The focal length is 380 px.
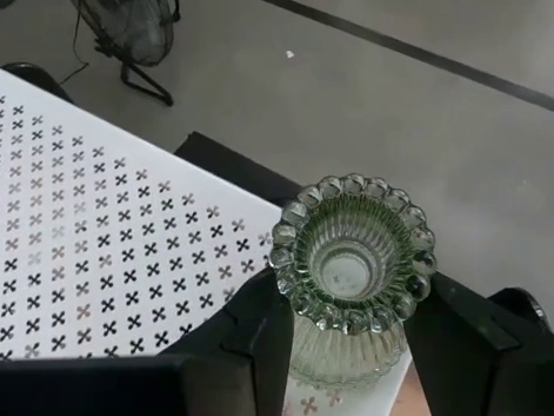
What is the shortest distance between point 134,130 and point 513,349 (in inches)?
64.65

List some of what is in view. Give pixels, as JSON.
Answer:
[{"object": "ribbed clear-glass holder", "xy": [351, 279]}]

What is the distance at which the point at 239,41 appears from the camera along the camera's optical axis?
1.734 metres

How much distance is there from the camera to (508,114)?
1431 millimetres

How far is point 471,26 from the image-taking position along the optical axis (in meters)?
1.678

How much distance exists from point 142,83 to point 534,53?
67.39 inches

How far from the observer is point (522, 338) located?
0.191ft

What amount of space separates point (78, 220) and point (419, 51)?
1.741m

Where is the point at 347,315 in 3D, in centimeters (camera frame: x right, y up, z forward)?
(1.5, -2.3, 8.1)

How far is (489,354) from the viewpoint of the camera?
57 millimetres

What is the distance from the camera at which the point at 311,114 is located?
4.962 feet

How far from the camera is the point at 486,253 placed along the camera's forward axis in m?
1.182

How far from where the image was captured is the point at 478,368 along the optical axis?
0.200ft

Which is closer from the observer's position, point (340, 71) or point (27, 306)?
point (27, 306)

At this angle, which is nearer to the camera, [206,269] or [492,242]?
[206,269]

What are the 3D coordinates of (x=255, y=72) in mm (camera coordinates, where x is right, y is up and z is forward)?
(-85, 576, 1640)

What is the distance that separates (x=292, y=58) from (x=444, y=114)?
690mm

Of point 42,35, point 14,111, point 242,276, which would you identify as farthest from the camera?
point 42,35
